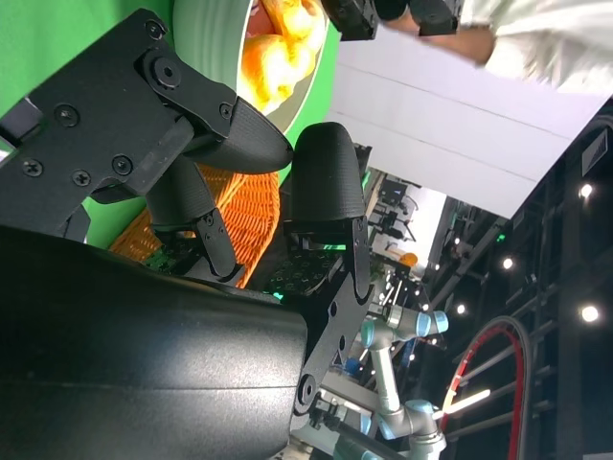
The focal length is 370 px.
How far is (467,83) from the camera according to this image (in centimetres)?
215.4

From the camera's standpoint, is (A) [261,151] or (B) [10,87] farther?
(B) [10,87]

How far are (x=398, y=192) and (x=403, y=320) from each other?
2.670 metres

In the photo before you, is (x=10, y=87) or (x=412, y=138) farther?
(x=412, y=138)

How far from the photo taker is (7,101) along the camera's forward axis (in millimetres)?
218

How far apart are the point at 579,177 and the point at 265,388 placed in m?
5.232

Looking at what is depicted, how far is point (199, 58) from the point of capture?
0.281 m

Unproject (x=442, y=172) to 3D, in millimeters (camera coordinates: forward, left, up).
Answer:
(2748, -957, 415)

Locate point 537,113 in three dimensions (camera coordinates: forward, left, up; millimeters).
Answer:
(2125, -1299, 667)

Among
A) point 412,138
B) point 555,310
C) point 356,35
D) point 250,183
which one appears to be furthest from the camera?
point 555,310

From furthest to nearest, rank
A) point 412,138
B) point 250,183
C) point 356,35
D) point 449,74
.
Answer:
point 412,138
point 449,74
point 250,183
point 356,35

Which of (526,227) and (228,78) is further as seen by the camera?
(526,227)

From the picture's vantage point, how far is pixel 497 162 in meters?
2.497

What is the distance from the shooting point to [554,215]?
14.967ft

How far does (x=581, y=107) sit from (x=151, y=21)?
2.521 metres

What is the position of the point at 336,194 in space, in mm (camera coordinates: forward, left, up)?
(108, -7, 10)

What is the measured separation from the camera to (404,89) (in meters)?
2.351

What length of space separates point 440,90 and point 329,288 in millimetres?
2443

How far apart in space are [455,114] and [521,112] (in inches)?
14.62

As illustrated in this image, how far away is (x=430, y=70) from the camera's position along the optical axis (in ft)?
7.165

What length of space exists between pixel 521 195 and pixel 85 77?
2988 mm

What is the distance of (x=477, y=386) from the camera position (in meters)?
4.801

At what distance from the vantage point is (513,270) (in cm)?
502.2
